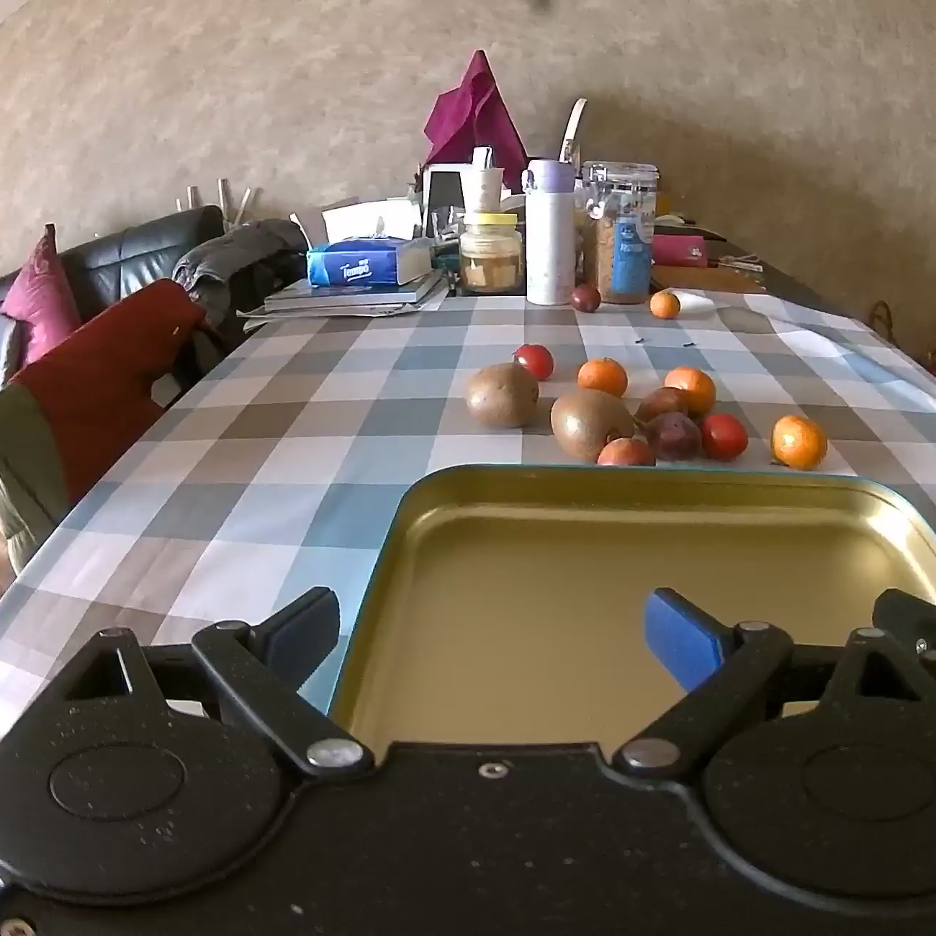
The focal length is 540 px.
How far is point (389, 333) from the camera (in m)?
0.617
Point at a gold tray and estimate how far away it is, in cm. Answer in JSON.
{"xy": [500, 625], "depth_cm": 25.4}
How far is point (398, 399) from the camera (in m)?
0.465
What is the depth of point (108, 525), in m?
0.322
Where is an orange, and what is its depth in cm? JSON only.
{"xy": [605, 375], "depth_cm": 43.7}
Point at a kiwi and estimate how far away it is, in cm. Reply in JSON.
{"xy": [589, 420], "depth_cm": 34.9}
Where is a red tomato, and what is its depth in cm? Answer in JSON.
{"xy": [725, 437], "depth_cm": 35.6}
